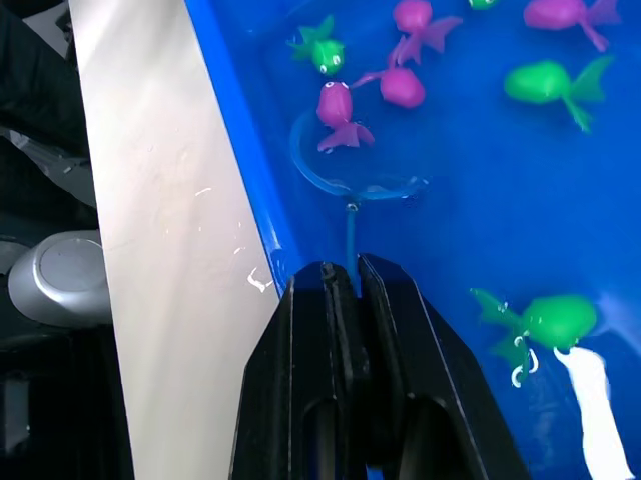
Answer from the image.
Prompt: Quick one: depth of the pink fish near 339,109? Tell me briefly.
Response: About 0.181m from the camera.

Prompt: Guess how far the point at 521,31 is from the lens. Tell me briefly.
Response: 0.177m.

Prompt: Depth check: is the point at 165,235 in front of the point at 386,316 from the camera's point of view? Return a boolean.
Response: false

Prompt: Which object, the point at 140,36 or the point at 397,75, has more distance to the camera? Tell me briefly.
Response: The point at 140,36 is deeper.

Prompt: Find the distance between the point at 137,462 and the camera. Tell me briefly.
Response: Approximately 0.211m.

Prompt: Find the distance between the point at 166,56 and the camera. Tell me briefly.
Response: The depth is 0.306m.

